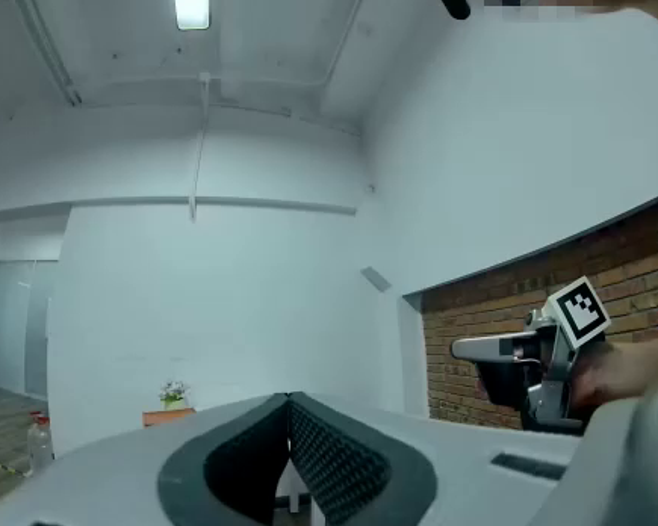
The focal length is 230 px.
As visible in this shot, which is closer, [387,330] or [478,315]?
[478,315]

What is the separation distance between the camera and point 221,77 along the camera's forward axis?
1451 millimetres

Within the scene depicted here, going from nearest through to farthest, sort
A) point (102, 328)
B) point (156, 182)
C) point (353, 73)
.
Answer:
point (102, 328)
point (156, 182)
point (353, 73)

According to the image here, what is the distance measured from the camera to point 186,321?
1.212m

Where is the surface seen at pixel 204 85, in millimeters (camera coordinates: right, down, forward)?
(-916, -1469, 1422)

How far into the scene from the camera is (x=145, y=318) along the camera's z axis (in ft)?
3.668

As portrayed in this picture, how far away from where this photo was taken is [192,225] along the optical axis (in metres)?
1.409

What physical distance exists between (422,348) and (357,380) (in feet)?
1.677

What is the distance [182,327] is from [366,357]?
1271 mm

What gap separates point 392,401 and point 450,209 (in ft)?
4.283

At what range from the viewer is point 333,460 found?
2.64 inches

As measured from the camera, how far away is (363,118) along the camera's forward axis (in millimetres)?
2113

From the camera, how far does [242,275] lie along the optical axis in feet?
4.694

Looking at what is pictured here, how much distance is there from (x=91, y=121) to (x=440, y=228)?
10.030 feet

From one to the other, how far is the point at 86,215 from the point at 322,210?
1.867 meters

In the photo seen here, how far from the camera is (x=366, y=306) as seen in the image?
5.537ft

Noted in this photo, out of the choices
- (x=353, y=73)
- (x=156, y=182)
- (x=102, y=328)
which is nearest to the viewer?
(x=102, y=328)

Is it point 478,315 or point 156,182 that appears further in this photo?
point 156,182

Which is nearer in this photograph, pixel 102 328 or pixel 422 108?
pixel 102 328

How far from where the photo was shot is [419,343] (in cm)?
155.2

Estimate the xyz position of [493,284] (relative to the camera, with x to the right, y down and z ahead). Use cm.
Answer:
(89.5, 10.3, 114.7)

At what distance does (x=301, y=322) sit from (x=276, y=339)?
0.205 meters

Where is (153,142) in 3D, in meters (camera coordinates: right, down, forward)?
(-1.385, -1.042, 1.431)
